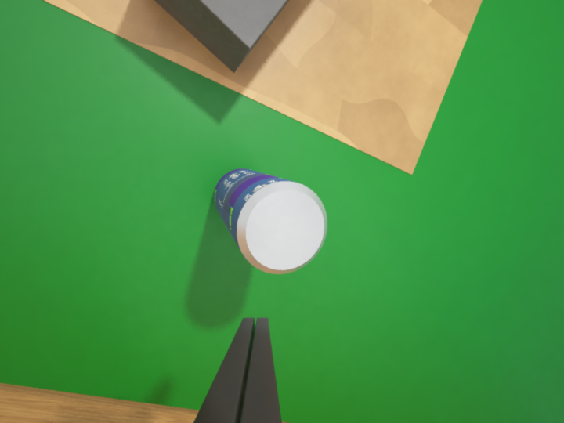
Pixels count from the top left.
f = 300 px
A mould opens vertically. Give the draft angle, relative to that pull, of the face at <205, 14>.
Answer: 0°
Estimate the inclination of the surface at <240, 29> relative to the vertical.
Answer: 90°
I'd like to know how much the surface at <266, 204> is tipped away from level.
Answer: 0°
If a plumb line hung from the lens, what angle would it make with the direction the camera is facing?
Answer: 21°
